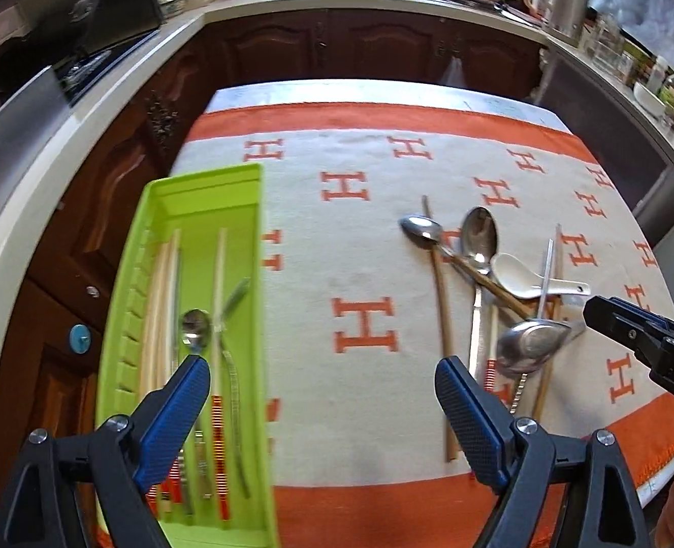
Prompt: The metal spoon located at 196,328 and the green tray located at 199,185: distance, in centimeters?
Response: 14 cm

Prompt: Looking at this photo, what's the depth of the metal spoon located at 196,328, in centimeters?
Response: 22 cm

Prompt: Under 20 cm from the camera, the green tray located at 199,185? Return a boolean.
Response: false

